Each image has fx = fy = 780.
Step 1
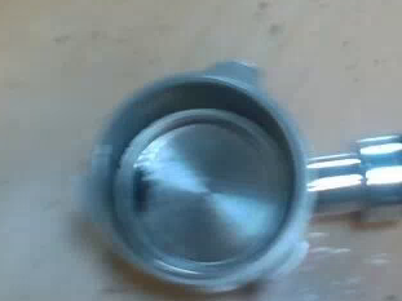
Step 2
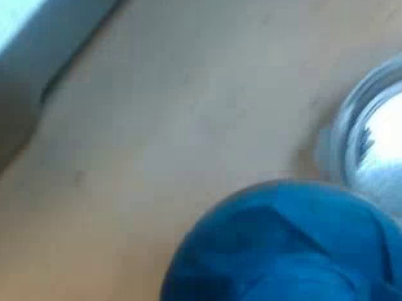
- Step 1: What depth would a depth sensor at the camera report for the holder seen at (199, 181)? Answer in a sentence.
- The z-distance from the camera to the holder seen at (199, 181) is 22.4cm.
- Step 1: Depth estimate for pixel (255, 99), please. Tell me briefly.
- The image puts pixel (255, 99) at a depth of 21.6cm.
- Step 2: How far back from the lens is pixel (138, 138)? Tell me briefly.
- Pixel (138, 138) sits 28.1cm from the camera.
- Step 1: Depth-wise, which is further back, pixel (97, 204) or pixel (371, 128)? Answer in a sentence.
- When pixel (97, 204) and pixel (371, 128) are compared by camera distance, the farther is pixel (371, 128).
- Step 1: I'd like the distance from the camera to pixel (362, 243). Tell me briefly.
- The camera sees pixel (362, 243) at a depth of 24.5cm.
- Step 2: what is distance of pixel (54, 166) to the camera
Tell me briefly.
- Pixel (54, 166) is at a depth of 28.1cm.
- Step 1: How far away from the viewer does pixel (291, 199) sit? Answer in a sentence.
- From where the picture was taken, pixel (291, 199) is about 21.3cm away.
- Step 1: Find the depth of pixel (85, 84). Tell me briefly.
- In camera coordinates, pixel (85, 84) has a depth of 26.2cm.
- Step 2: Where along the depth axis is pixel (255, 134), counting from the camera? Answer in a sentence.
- The distance from the camera to pixel (255, 134) comes out to 27.9cm.
